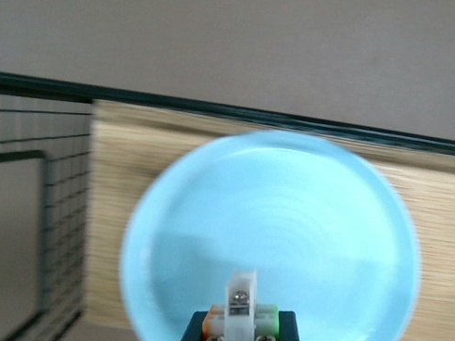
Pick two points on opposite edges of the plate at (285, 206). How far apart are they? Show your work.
Real span ≈ 18.4 cm
Edge pixels: (126, 231), (420, 260)
Span in the image = √((420 − 126)² + (260 − 231)²) = 295 px
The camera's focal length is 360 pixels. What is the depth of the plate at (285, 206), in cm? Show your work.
Distance from the camera = focal length × real span / span in the image = 360 × 18.4 / 295 = 22.5 cm
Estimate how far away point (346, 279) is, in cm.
24.6
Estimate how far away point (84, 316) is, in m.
0.245
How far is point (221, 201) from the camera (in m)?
0.231
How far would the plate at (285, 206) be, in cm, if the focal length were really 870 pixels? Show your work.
Distance from the camera = focal length × real span / span in the image = 870 × 18.4 / 295 = 54.3 cm
